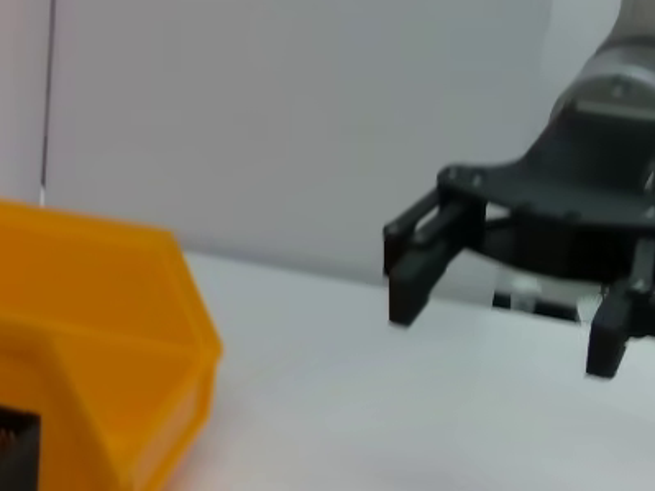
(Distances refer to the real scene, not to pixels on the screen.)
<question>What's the as-the-crow-flies distance from the spot at pixel x=45, y=13 to the spot at pixel x=96, y=273? Answer in a sentence.</question>
<answer>The distance of the spot at pixel x=45, y=13 from the spot at pixel x=96, y=273 is about 393 mm.</answer>
<question>Compute the depth of the spot at pixel x=45, y=13 in camera coordinates. Answer in a sentence.</question>
<answer>From the lens, the spot at pixel x=45, y=13 is about 829 mm away.</answer>
<question>Give me the range from the camera to the spot at pixel x=301, y=352. Answer in a sentence.</question>
<answer>The picture puts the spot at pixel x=301, y=352 at a depth of 686 mm.</answer>
<question>Which object has the greater depth, the spot at pixel x=560, y=275 or the spot at pixel x=411, y=27? Answer in a sentence.</question>
<answer>For the spot at pixel x=560, y=275 versus the spot at pixel x=411, y=27, the deeper object is the spot at pixel x=411, y=27.</answer>
<question>Is it more than 240 mm from the camera to the spot at pixel x=96, y=273? Write 1 for yes and 0 for no.</question>
<answer>1</answer>
<question>How far off is the spot at pixel x=105, y=488 from whoever took this picture? Answer in a sentence.</question>
<answer>From where the picture was taken, the spot at pixel x=105, y=488 is about 399 mm away.</answer>
<question>How far from the camera would you say the spot at pixel x=337, y=45 is? Tell me briefly.</question>
<answer>The depth of the spot at pixel x=337, y=45 is 807 mm.</answer>
